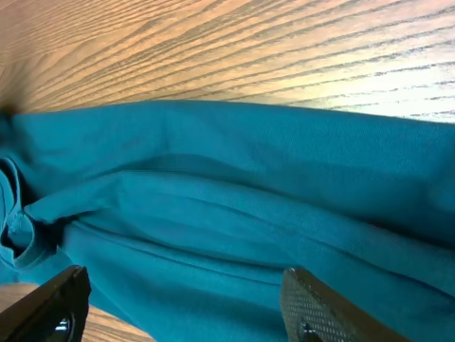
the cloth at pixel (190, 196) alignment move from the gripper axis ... 0.4 cm right / 4.7 cm down
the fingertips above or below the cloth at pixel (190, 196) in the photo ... below
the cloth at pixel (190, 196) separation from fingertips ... 14.7 cm
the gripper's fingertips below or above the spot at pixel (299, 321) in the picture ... above
